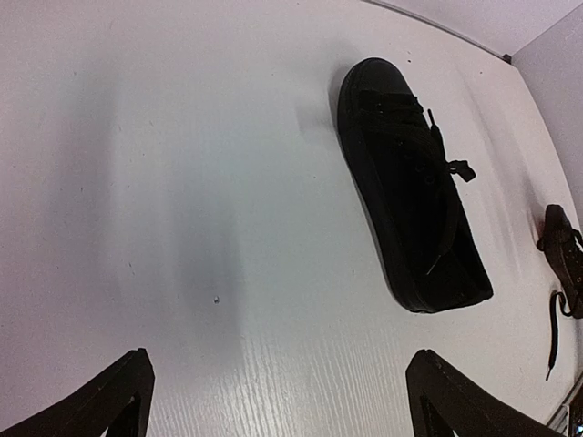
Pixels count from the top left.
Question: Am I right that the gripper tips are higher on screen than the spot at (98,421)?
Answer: yes

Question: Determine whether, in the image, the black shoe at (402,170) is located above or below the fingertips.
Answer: above

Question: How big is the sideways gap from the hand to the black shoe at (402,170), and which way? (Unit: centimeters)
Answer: right by 9.7

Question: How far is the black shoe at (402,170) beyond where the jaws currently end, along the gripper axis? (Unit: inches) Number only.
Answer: 6.7

